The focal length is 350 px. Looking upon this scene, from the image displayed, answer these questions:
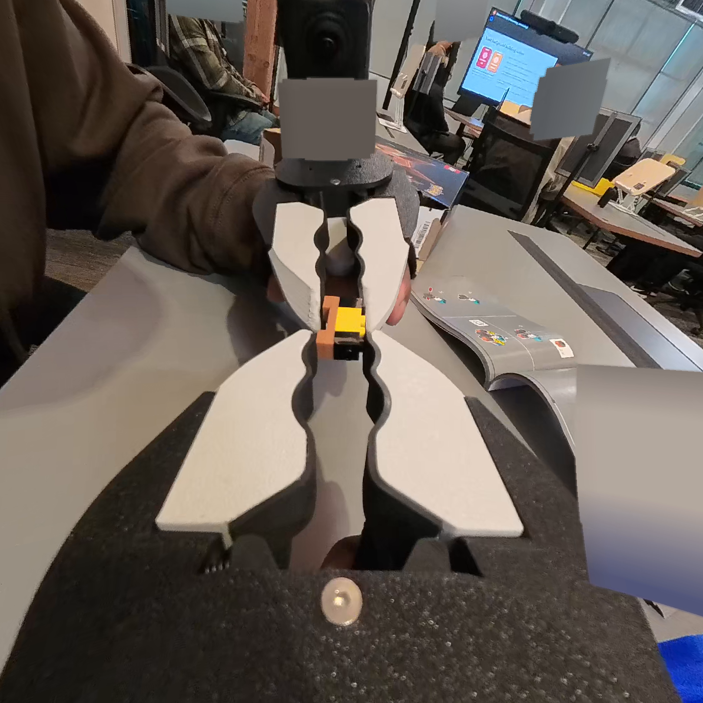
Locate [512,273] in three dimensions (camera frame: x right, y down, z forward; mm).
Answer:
(246, -119, 548)

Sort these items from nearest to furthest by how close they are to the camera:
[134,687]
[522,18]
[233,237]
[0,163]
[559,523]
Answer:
1. [134,687]
2. [559,523]
3. [0,163]
4. [233,237]
5. [522,18]

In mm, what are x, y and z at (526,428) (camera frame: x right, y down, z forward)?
(143, 63, 289)

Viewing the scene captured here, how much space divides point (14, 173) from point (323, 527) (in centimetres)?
28.6

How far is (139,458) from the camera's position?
7.3cm

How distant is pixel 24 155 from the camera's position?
220 millimetres

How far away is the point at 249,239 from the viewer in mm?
301

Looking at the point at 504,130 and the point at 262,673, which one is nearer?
the point at 262,673

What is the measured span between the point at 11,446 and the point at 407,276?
22.6 centimetres

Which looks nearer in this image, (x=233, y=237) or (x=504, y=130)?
(x=233, y=237)

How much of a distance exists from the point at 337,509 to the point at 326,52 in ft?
0.781

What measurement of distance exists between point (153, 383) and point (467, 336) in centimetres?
26.1

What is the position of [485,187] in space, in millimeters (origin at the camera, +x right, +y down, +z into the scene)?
(842, -1030, 2248)

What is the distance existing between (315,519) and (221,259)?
0.238m

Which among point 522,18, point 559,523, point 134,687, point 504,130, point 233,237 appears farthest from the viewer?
point 522,18

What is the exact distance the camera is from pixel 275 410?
0.088 m

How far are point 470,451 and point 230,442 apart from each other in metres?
0.054

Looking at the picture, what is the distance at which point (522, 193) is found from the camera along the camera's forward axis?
6.807 feet

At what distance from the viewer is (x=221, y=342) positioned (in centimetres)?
26.0

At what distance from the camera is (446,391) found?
0.321 feet

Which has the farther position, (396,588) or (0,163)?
(0,163)

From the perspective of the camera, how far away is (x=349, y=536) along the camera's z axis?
0.183 meters

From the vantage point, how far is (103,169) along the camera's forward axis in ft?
0.992
